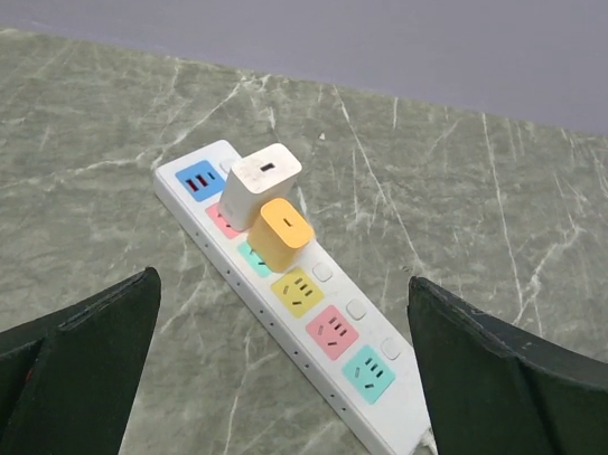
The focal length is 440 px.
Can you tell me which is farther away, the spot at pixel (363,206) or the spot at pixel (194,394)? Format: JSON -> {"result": "spot at pixel (363,206)"}
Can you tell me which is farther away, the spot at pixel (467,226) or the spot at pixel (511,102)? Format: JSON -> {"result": "spot at pixel (511,102)"}
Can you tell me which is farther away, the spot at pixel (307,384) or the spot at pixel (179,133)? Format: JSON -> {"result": "spot at pixel (179,133)"}
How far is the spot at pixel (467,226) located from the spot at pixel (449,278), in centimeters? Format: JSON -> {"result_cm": 8.4}
